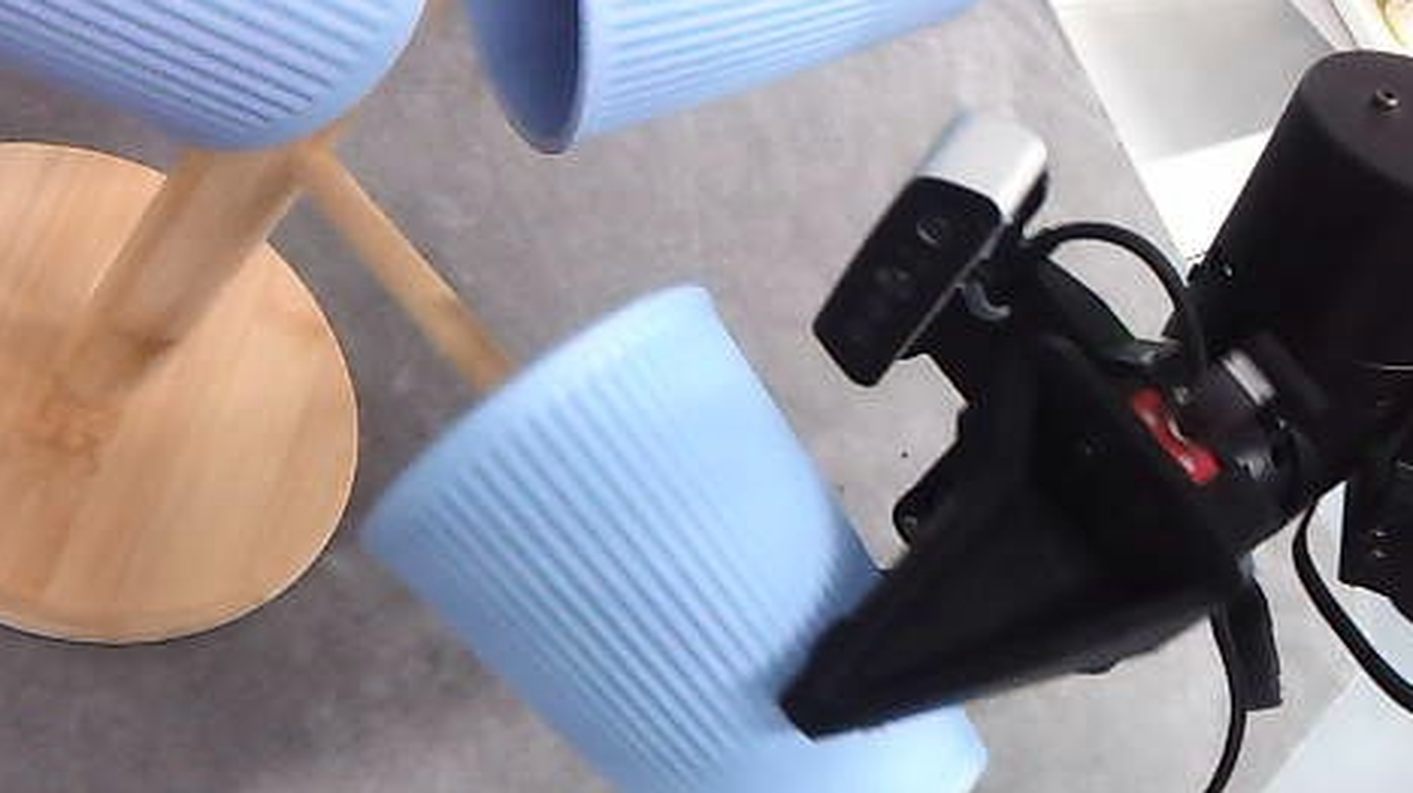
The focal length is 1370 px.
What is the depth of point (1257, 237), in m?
0.290
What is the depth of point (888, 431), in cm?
63.9
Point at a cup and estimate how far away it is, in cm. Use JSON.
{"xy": [630, 537], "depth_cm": 22.4}
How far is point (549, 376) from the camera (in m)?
0.213
